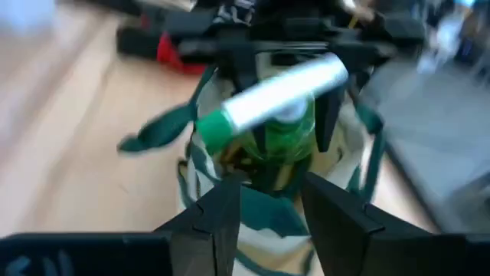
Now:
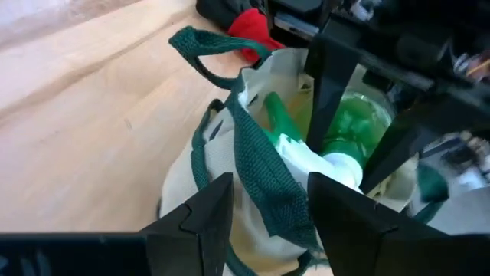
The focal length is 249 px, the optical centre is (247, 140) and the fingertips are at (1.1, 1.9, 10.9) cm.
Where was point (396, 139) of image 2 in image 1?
[325, 100]
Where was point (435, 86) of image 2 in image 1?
[329, 44]
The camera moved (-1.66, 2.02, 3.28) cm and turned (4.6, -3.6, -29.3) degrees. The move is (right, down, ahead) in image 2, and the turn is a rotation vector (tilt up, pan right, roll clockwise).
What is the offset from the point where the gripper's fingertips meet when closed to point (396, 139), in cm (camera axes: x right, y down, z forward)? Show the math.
Same point in image 1: (325, 100)
Lens distortion: small
Corrected for the turn = (325, 100) rotated by (-4.6, 3.6, 29.3) degrees = (346, 167)
Disparity in x = 346 - 396 = -50 px
Pixels from centre = 346 - 247 = 99 px
Depth = (focal length × move right - pixels from centre × move ahead) / disparity = (249 × (-1.66) - 99 × 3.28) / (-50) = (-413.34 - 324.72) / (-50) = -738.06 / (-50) = 14.8 cm
Right of the camera = (x - centre x) × depth / focal length = (396 - 247) × 14.8 / 249 = 8.9 cm
Down from the camera = (y - centre y) × depth / focal length = (139 - 140) × 14.8 / 249 = -0.1 cm
From the fingertips = (right, down, depth) - fingertips = (8.9, -0.1, 14.8) - (1.1, 1.9, 10.9) = (7.8, -2.0, 3.9) cm
If I closed now, would that point be between the fingertips? no
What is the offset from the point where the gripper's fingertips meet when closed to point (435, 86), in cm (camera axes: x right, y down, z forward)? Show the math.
Same point in image 1: (329, 44)
Lens distortion: small
Corrected for the turn = (329, 44) rotated by (-4.6, 3.6, 29.3) degrees = (376, 119)
Disparity in x = 376 - 435 = -59 px
Pixels from centre = 376 - 247 = 129 px
Depth = (focal length × move right - pixels from centre × move ahead) / disparity = (249 × (-1.66) - 129 × 3.28) / (-59) = (-413.34 - 423.12) / (-59) = -836.46 / (-59) = 14.2 cm
Right of the camera = (x - centre x) × depth / focal length = (435 - 247) × 14.2 / 249 = 10.7 cm
Down from the camera = (y - centre y) × depth / focal length = (86 - 140) × 14.2 / 249 = -3.1 cm
From the fingertips = (right, down, depth) - fingertips = (10.7, -3.1, 14.2) - (1.1, 1.9, 10.9) = (9.6, -5.0, 3.3) cm
If I closed now, would that point be between the fingertips? no
